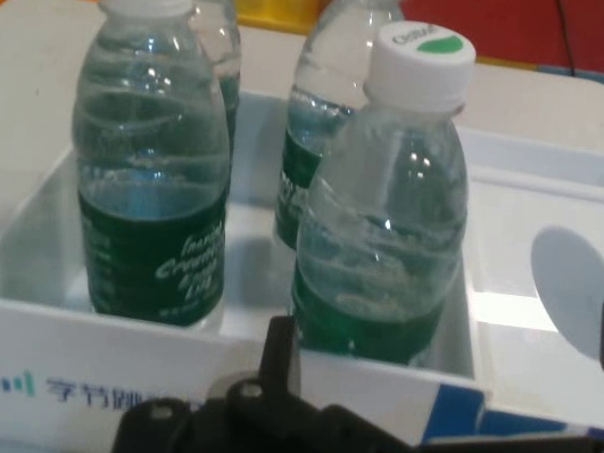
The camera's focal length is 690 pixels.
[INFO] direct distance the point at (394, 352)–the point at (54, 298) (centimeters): 18.0
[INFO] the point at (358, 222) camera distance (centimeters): 22.4
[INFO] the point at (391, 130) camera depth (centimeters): 21.4
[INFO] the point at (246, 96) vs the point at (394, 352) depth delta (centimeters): 14.8
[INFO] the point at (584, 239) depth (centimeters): 33.5
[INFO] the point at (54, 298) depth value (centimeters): 34.2
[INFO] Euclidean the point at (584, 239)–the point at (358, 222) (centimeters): 16.3
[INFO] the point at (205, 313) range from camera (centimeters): 31.1
